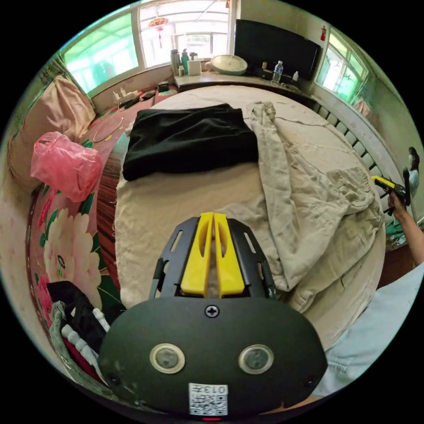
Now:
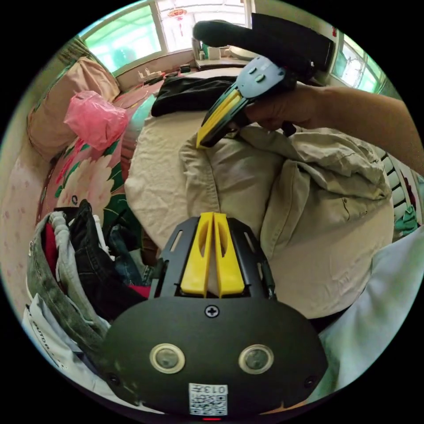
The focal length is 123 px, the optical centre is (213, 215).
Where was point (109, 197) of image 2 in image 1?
[99, 276]
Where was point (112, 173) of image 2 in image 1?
[94, 244]
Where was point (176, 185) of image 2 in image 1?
hidden
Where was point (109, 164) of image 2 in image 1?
[88, 229]
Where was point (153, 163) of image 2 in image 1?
[144, 271]
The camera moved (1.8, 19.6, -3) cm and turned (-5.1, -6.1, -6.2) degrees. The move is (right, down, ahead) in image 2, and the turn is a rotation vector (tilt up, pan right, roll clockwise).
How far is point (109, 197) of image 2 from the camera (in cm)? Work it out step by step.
Match in image 1: (99, 276)
Lens distortion: too large to triangulate
Estimated depth ≈ 34.9 cm
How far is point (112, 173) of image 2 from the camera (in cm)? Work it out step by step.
Match in image 1: (94, 244)
Lens distortion: too large to triangulate
Estimated depth ≈ 37.9 cm
